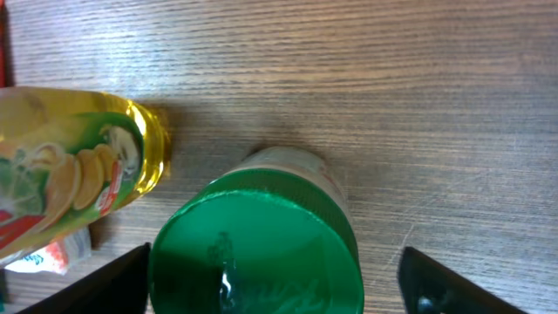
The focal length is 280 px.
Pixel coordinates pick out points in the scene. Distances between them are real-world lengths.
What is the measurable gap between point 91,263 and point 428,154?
0.226 m

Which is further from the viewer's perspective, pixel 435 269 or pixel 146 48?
pixel 146 48

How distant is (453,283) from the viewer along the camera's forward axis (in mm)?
68

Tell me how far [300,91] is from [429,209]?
0.094m

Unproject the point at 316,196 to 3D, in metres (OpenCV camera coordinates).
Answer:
(0.013, 0.012, 0.087)

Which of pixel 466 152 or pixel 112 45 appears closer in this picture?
pixel 466 152

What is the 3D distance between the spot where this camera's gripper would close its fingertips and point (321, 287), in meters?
0.021

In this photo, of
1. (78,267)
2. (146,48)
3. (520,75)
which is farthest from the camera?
(78,267)

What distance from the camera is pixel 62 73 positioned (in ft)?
0.566

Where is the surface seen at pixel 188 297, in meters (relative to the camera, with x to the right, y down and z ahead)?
(-0.026, 0.043, 0.085)

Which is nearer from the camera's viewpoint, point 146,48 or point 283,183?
point 283,183

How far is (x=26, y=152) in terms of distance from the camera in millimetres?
91

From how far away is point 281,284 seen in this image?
0.263ft

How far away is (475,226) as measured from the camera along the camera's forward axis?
14.9 cm

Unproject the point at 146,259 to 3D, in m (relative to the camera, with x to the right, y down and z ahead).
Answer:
(-0.041, 0.033, 0.089)

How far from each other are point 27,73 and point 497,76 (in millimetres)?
267

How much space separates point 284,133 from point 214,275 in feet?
0.298

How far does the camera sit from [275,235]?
7.8 centimetres

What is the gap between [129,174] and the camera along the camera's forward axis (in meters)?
0.141

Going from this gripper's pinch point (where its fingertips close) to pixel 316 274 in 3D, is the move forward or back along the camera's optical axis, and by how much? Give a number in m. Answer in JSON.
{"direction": "back", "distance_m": 0.017}

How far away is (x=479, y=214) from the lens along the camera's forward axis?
147 millimetres

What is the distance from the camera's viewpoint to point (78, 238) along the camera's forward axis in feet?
0.574

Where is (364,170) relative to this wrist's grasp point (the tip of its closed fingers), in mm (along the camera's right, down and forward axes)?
(48, -27, 59)

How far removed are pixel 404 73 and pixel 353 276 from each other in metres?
0.108

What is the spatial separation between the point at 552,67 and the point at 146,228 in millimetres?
236

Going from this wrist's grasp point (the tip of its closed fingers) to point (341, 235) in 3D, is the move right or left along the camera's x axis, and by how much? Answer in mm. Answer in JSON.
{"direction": "right", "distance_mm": 18}

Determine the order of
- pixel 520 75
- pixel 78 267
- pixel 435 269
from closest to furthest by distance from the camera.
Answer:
pixel 435 269, pixel 520 75, pixel 78 267
